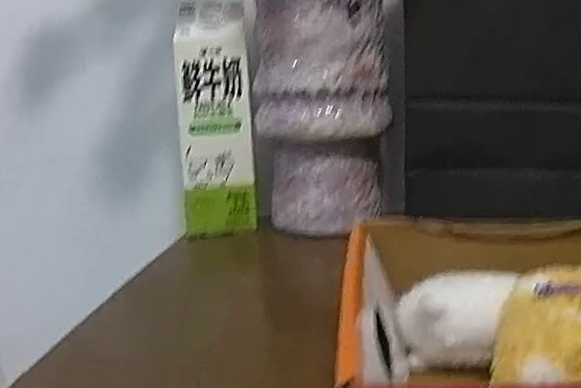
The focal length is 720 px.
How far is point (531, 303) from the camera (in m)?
0.334
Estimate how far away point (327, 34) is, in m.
0.615
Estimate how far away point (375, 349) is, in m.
0.300
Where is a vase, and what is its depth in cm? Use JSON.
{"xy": [322, 68], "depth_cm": 62.4}
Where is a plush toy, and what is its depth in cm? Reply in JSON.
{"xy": [550, 340], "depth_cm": 30.8}
